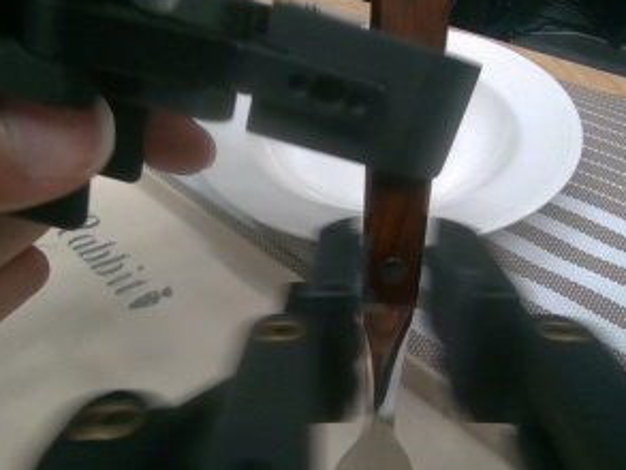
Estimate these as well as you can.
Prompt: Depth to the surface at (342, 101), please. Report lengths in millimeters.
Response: 68 mm, roughly.

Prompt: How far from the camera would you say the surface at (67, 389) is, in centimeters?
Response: 19.7 cm or so.

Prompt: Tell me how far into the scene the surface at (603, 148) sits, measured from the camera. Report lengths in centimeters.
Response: 27.3 cm, roughly.

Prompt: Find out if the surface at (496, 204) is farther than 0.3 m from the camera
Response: No.

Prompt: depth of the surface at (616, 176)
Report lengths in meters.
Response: It's roughly 0.255 m from the lens.

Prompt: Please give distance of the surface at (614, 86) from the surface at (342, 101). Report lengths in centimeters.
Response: I'd say 38.5 cm.

